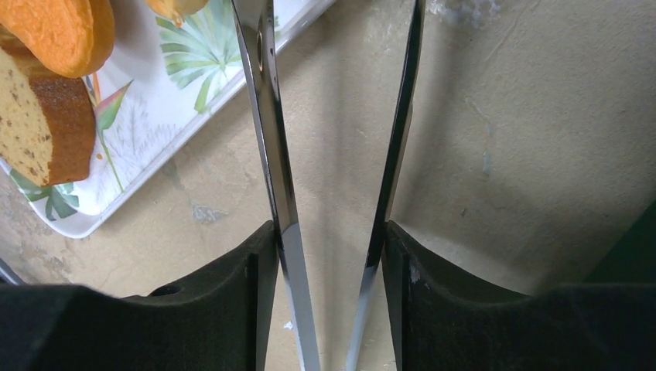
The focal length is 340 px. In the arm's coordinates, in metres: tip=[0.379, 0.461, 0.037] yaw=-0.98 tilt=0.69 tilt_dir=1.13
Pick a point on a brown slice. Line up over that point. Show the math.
Brown slice: at (46, 110)
Where the gripper would land: (346, 211)
Gap right in the picture ≈ -0.168 m
Gap up in the picture ≈ 0.048 m
Picture right, in the arm's axes = (cos(yaw), sin(yaw)) = (cos(-0.98), sin(-0.98)) = (0.557, -0.830)
Picture up, in the arm's axes = (-sin(yaw), cos(yaw)) = (0.830, 0.557)
Move = gap right × picture right + gap up × picture up = -0.168 × (0.557, -0.830) + 0.048 × (0.830, 0.557) = (-0.054, 0.166) m
Target = tip + move = (0.379, 0.461) + (-0.054, 0.166) = (0.325, 0.627) m
Length of the move = √((-0.054)² + 0.166²) = 0.175 m
Already lined up (within 0.02 m)? 0.175 ≥ 0.02, so no
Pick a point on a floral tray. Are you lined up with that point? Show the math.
Floral tray: at (169, 77)
Where the gripper would land: (346, 211)
Gap right in the picture ≈ -0.096 m
Gap up in the picture ≈ 0.064 m
Picture right, in the arm's axes = (cos(yaw), sin(yaw)) = (cos(-0.98), sin(-0.98)) = (0.557, -0.830)
Picture up, in the arm's axes = (-sin(yaw), cos(yaw)) = (0.830, 0.557)
Move = gap right × picture right + gap up × picture up = -0.096 × (0.557, -0.830) + 0.064 × (0.830, 0.557) = (0.000, 0.115) m
Target = tip + move = (0.379, 0.461) + (0.000, 0.115) = (0.379, 0.576) m
Length of the move = √(0.000² + 0.115²) = 0.115 m
Lined up (within 0.02 m)? 0.115 ≥ 0.02, so no
